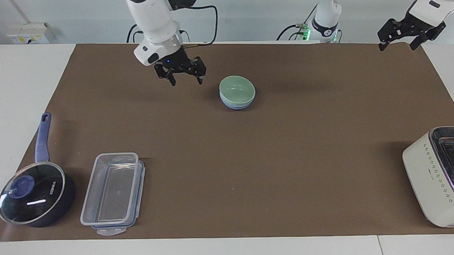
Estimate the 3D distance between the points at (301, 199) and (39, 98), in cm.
103.7
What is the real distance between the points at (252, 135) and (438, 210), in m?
0.586
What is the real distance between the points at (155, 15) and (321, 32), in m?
0.901
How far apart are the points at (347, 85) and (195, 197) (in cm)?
73.2
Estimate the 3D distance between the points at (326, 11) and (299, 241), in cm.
93.8
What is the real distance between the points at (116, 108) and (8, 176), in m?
0.382
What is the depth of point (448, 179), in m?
0.725
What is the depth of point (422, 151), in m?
0.820
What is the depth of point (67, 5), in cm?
175.0
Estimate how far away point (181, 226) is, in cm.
80.0
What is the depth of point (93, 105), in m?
1.041
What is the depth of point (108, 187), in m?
0.857
